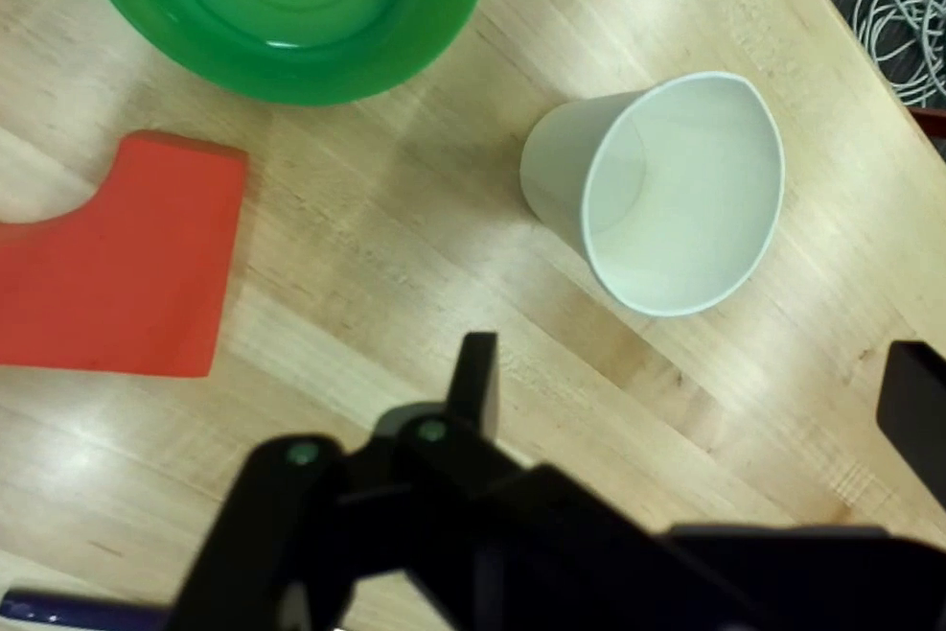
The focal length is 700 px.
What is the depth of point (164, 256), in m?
0.226
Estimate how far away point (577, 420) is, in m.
0.349
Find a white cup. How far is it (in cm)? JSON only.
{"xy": [659, 196], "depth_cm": 29.7}
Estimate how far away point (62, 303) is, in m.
0.221
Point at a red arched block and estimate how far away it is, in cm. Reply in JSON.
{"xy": [133, 267], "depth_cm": 22.4}
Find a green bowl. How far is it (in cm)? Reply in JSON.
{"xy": [294, 27], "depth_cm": 25.3}
